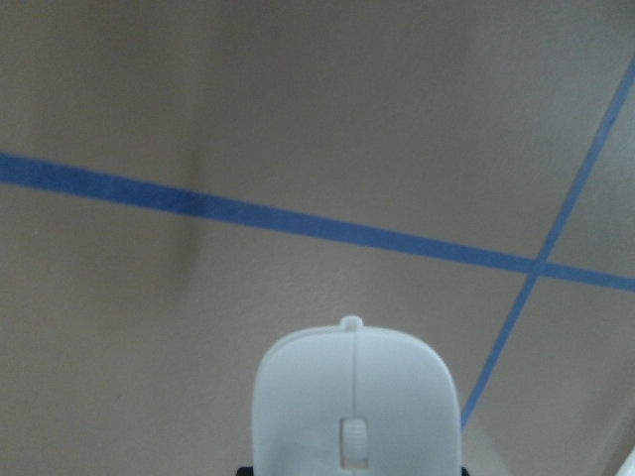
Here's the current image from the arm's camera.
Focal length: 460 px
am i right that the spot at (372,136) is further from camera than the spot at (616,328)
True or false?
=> false
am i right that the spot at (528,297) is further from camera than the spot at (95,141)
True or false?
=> true
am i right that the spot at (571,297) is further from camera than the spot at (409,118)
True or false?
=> true
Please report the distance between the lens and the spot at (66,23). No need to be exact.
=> approximately 160 mm
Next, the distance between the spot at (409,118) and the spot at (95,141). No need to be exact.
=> approximately 144 mm
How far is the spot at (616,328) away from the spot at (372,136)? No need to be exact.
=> approximately 286 mm
